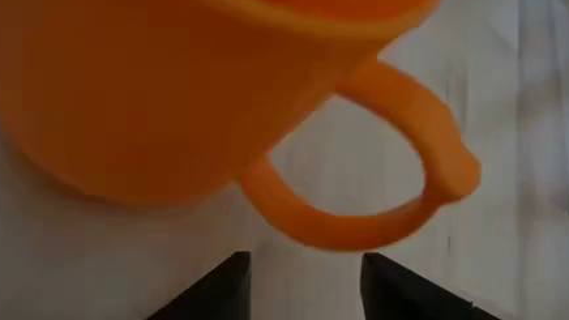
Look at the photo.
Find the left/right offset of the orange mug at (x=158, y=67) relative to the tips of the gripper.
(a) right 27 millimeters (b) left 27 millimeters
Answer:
b
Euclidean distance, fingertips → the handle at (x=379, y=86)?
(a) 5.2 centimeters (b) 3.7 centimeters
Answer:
a
